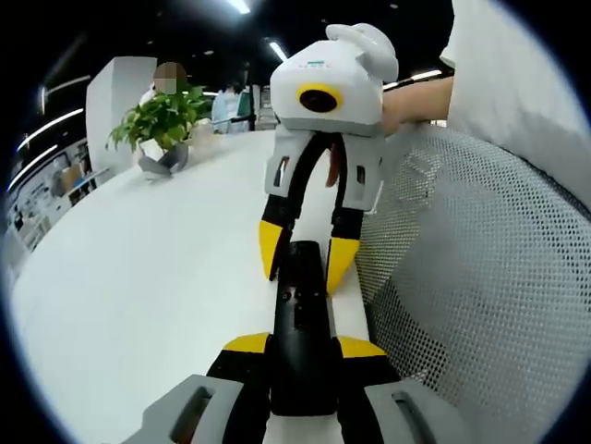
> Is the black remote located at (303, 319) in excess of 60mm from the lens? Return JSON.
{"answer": true}
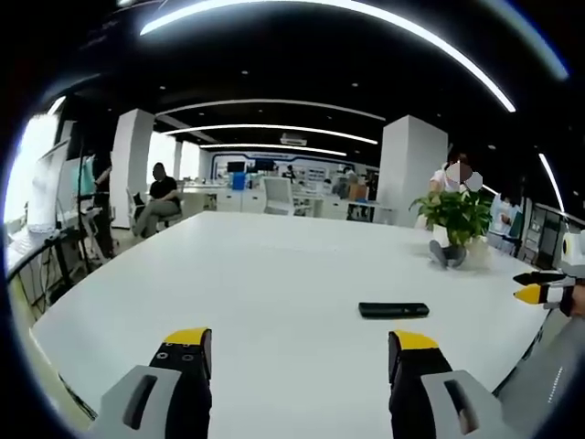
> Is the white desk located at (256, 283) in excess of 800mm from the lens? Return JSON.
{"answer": false}
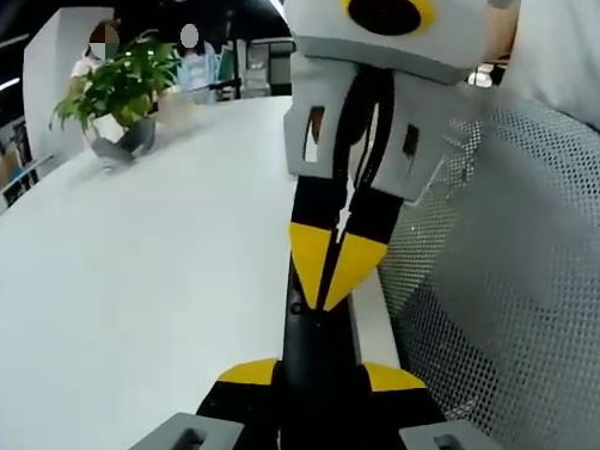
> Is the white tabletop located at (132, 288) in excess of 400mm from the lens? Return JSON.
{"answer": false}
